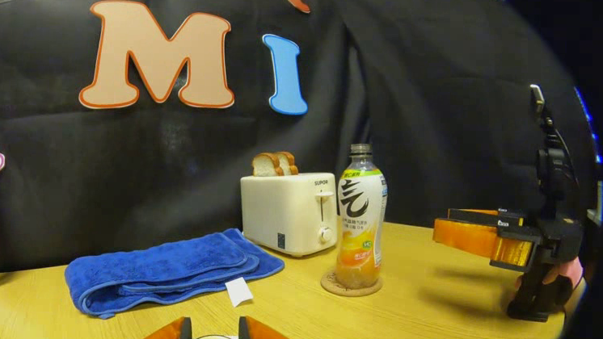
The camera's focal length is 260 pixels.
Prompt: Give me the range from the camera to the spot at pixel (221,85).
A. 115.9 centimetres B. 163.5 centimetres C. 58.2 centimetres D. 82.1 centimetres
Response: C. 58.2 centimetres

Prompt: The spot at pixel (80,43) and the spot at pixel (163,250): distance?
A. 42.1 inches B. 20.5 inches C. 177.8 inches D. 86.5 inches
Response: B. 20.5 inches

